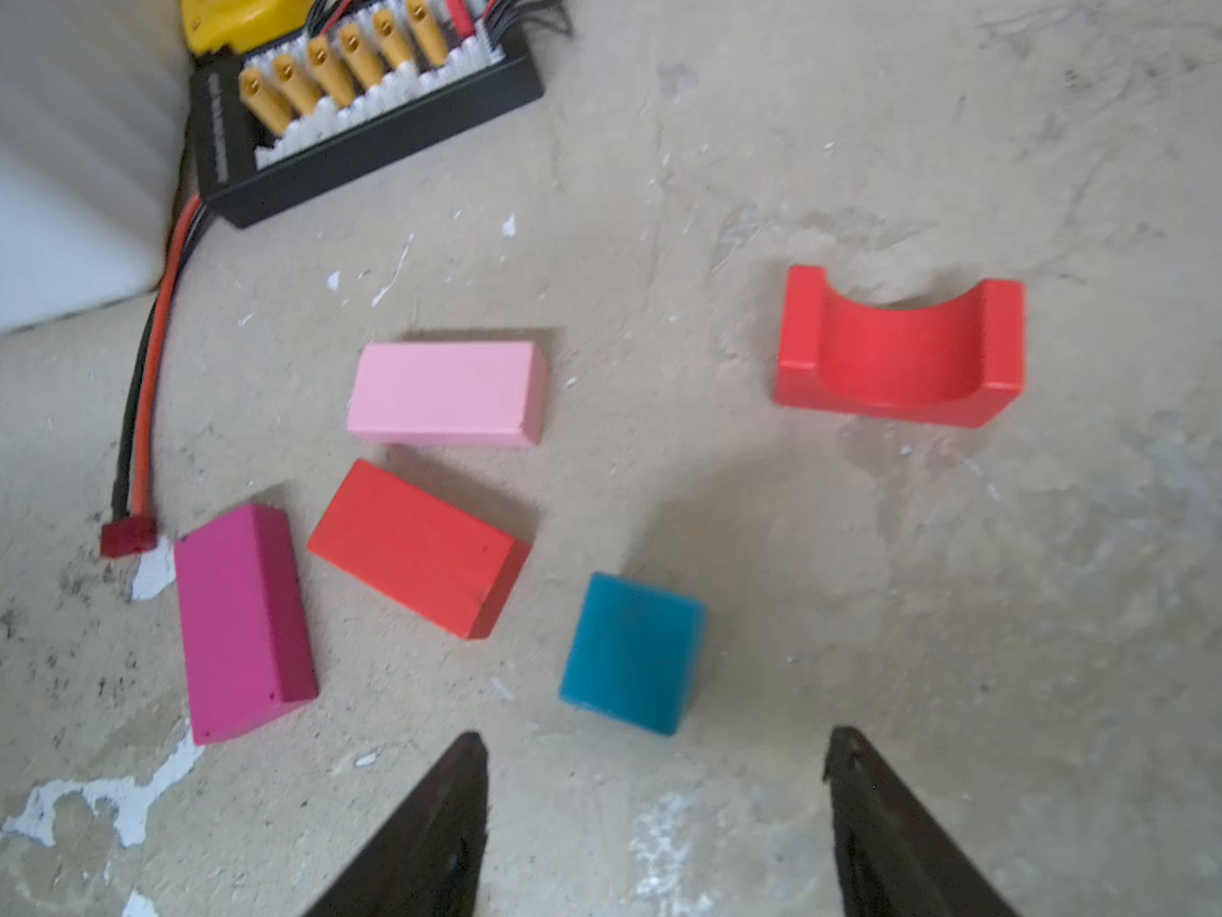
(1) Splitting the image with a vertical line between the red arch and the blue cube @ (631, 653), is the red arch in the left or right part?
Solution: right
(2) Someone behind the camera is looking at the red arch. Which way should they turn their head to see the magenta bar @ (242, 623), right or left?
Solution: left
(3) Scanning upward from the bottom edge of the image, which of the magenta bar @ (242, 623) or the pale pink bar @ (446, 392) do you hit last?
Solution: the pale pink bar
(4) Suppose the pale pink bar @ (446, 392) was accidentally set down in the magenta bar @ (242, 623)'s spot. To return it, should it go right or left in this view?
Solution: right
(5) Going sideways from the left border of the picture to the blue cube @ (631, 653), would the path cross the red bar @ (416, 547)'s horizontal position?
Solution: yes
